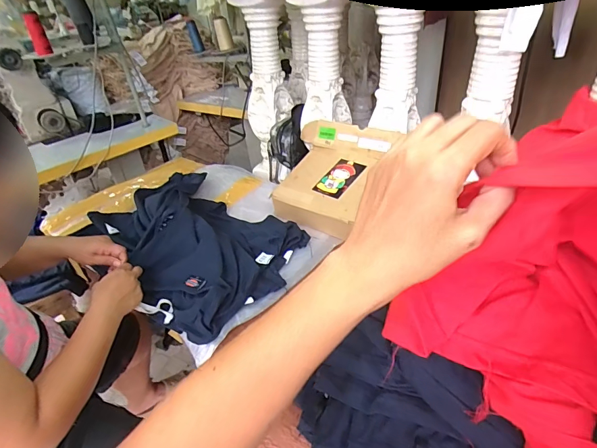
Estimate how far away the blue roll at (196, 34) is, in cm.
143.6
